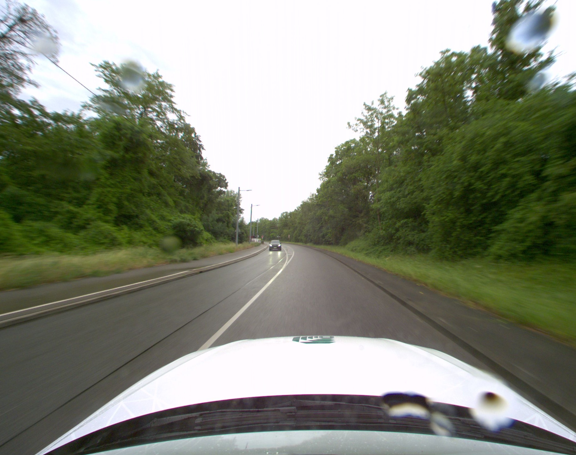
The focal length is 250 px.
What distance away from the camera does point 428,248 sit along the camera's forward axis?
15.7 metres

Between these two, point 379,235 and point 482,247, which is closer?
point 482,247

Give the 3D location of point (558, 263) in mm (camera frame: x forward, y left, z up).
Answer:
(6894, -8103, -1071)

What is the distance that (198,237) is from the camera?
23018 millimetres

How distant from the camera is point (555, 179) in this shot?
7493mm

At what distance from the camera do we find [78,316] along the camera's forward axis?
216 inches

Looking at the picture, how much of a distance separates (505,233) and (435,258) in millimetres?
4601

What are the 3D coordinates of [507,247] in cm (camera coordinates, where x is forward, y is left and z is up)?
(838, -782, -71)

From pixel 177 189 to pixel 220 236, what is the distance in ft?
52.8

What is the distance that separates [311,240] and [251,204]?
25645 mm

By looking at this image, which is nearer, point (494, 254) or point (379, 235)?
point (494, 254)

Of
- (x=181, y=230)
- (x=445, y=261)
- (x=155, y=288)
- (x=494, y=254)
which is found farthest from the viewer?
(x=181, y=230)

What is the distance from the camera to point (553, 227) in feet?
24.7

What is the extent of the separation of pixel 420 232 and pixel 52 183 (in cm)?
2567

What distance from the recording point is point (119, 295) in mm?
7605

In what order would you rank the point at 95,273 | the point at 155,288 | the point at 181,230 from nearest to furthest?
the point at 155,288 < the point at 95,273 < the point at 181,230

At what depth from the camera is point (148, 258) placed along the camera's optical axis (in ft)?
48.3

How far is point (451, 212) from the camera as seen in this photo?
11.5 m

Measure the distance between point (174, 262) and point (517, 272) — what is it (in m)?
16.3

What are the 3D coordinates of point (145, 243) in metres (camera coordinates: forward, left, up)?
(18.06, 9.42, -1.09)

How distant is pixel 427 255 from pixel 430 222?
2893mm

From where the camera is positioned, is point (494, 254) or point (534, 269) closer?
point (534, 269)

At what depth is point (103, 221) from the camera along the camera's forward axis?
17.5m
